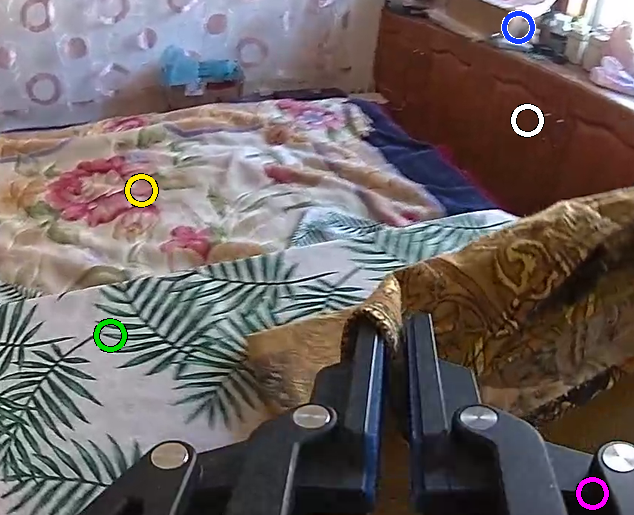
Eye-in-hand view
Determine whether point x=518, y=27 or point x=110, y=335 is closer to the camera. Point x=110, y=335, by the look of it.
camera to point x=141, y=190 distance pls Close to 89.6 cm.
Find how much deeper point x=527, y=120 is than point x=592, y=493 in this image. by 128.9 cm
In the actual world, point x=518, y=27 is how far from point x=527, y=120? They're about 39.6 cm apart.
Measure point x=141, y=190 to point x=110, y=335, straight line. 68.2 cm
